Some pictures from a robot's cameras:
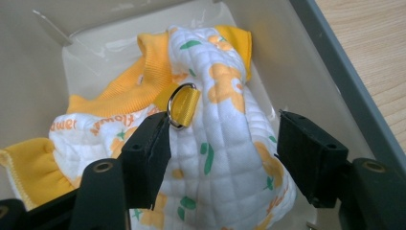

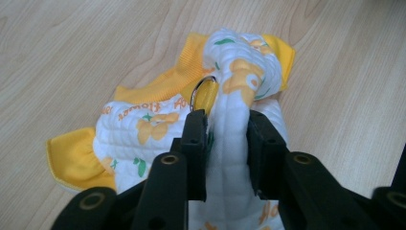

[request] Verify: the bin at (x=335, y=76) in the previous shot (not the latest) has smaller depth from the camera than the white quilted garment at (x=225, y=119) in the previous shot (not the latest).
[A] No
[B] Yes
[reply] A
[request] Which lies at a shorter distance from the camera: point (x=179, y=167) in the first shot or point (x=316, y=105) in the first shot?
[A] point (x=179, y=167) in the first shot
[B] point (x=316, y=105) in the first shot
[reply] A
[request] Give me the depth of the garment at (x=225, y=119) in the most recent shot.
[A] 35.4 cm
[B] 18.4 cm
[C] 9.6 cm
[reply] C
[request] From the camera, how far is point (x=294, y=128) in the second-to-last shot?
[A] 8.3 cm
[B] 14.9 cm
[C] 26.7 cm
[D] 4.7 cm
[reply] A
